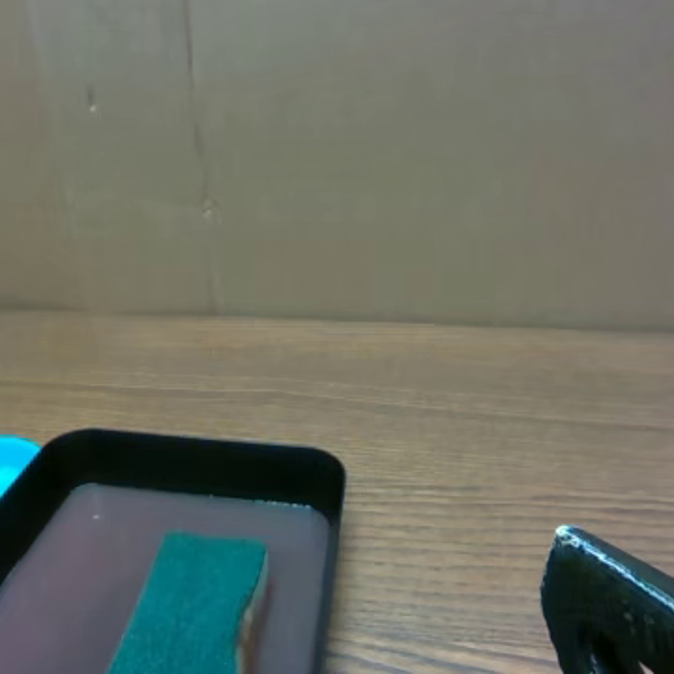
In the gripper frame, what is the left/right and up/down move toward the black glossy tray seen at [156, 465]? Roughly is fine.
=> Left by 0.06 m, down by 0.16 m
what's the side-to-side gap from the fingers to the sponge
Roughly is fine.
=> Left by 0.03 m
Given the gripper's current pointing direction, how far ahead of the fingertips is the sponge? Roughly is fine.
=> ~0.11 m
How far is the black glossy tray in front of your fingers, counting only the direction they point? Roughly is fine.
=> ~0.24 m
